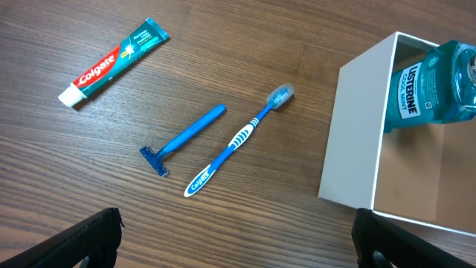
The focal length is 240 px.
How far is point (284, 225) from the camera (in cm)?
30.5
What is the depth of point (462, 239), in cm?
34.5
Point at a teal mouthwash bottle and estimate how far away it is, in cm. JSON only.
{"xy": [432, 92], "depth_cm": 20.8}
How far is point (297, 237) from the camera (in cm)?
30.6
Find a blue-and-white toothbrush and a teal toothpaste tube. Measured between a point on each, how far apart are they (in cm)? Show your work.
Blue-and-white toothbrush: pixel (283, 92), depth ≈ 30.4 cm
Teal toothpaste tube: pixel (149, 36), depth ≈ 29.6 cm
Difference across the image ≈ 18.0 cm
Depth difference = 30.4 − 29.6 = 0.8 cm
Straight-line distance = √(difference across the image² + depth difference²) = √(18.0² + 0.8²) = 18.0 cm
